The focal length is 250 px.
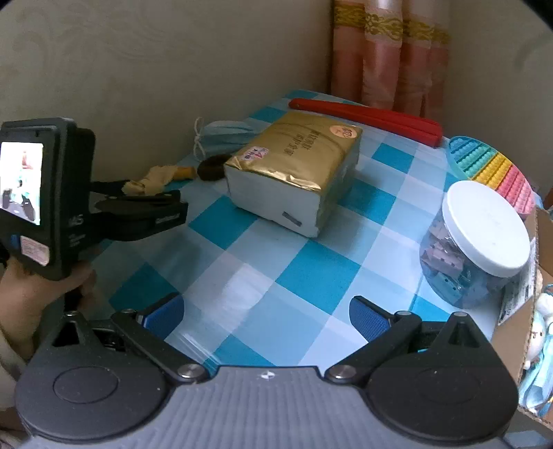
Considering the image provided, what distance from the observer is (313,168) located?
0.695 feet

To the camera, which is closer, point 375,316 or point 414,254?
point 375,316

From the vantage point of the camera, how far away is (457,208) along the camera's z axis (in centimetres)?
16.5

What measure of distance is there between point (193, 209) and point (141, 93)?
0.156m

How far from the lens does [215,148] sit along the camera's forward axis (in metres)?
0.325

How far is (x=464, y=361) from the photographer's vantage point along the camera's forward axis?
0.163 feet

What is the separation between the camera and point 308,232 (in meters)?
0.235

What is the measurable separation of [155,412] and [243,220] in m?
0.226

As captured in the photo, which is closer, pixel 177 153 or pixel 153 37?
pixel 153 37

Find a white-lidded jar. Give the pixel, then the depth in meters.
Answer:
(473, 242), 0.145 meters

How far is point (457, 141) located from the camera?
34.3cm

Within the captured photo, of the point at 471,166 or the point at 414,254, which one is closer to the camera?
the point at 414,254

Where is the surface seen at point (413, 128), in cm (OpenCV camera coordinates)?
(24.1, -18.2, 35.3)

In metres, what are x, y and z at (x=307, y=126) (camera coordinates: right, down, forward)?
(0.042, -0.120, 0.259)

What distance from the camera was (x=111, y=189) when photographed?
0.223 m

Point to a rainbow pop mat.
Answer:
[491, 169]

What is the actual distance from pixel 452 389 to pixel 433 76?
0.965 m

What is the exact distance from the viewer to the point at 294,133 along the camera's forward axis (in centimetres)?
24.9

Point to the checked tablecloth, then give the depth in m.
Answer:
(321, 276), 0.216 m

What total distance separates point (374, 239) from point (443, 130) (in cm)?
101.3

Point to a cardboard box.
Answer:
[518,324]

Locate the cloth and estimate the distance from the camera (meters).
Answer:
(151,180), 0.282 meters
